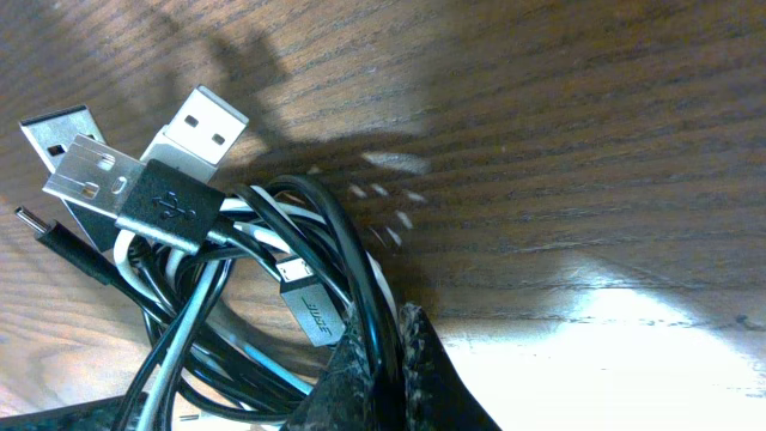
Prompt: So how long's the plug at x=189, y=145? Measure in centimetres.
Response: 1.8 centimeters.

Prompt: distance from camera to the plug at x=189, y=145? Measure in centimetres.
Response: 8.3 centimeters.

